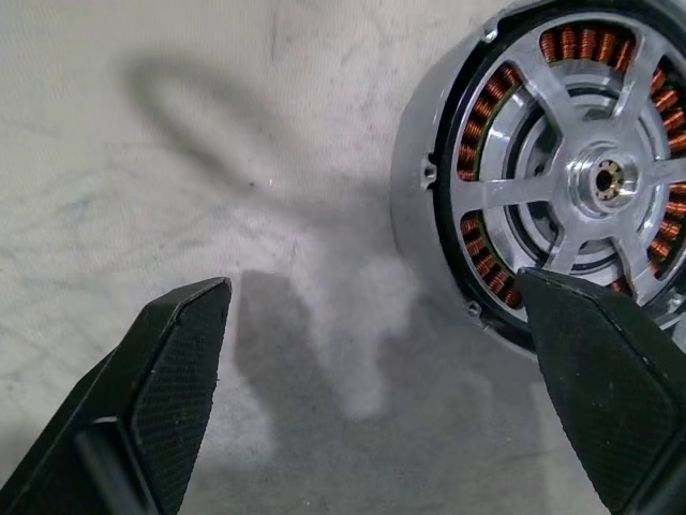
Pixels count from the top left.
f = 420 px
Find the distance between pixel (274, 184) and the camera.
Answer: It's about 12.9 cm away.
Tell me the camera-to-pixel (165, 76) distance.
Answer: About 12.0 cm from the camera.
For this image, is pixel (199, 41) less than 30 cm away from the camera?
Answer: Yes.
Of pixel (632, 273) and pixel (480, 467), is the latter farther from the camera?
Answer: Yes.
